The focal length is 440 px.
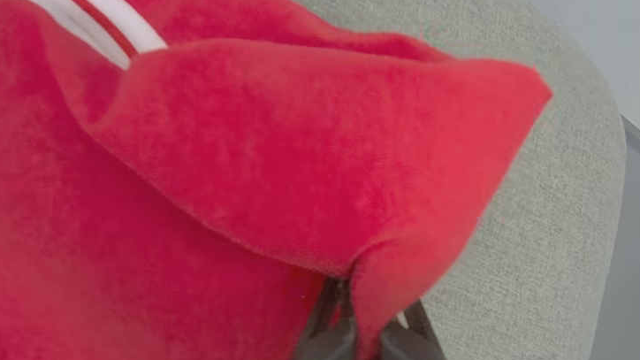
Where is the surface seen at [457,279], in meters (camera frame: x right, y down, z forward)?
(0.068, 0.050, 0.212)

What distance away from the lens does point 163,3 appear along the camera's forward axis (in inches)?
6.11

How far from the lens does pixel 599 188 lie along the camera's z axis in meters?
0.26

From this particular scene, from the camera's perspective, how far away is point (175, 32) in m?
0.15

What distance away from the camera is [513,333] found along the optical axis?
222 mm

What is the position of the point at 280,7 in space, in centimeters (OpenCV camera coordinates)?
(-1.4, -6.1, 15.9)

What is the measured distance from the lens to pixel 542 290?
23.2cm

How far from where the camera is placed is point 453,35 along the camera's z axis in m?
0.23

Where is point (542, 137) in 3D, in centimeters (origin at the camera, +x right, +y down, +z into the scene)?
(13.0, -2.5, 24.7)

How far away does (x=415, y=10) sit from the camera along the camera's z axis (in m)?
0.22

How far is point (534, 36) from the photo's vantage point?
25.5 centimetres

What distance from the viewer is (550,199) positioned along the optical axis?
24.3 cm
